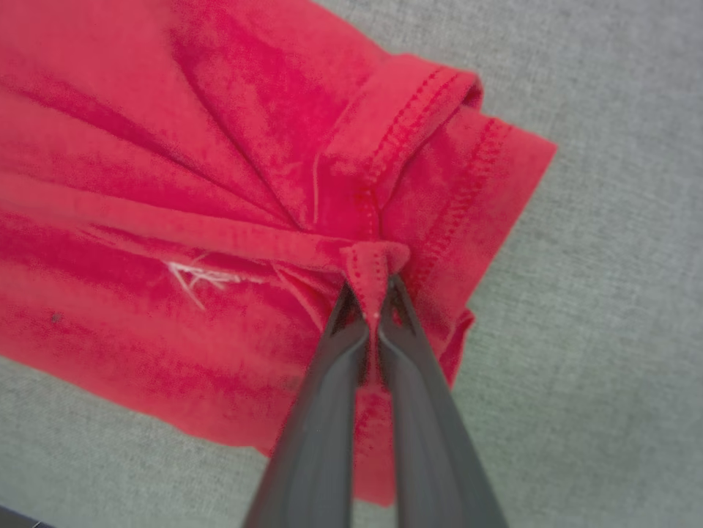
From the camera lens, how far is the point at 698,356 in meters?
0.111

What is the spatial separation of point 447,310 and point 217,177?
76 mm

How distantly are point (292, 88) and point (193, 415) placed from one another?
0.103 m

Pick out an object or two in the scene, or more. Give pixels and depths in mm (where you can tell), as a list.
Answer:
- garment (120, 220): 102 mm
- stitched hem (373, 271)

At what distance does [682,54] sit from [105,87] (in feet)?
0.592

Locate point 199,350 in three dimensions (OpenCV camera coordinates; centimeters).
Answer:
(-4.6, 2.6, 11.0)

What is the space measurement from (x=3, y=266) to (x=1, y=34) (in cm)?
7.0

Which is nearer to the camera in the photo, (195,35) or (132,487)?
(195,35)

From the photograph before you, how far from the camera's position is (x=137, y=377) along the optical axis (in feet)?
0.370

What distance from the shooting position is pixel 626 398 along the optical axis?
0.369 ft

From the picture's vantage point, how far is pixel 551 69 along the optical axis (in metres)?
0.108

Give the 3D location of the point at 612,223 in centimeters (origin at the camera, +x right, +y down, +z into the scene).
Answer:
(8.3, -1.3, 10.9)

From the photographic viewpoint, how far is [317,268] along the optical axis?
0.097 m

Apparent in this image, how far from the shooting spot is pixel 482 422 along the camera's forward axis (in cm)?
11.4

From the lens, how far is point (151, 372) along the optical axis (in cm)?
11.2

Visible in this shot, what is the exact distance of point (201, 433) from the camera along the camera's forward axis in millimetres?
116
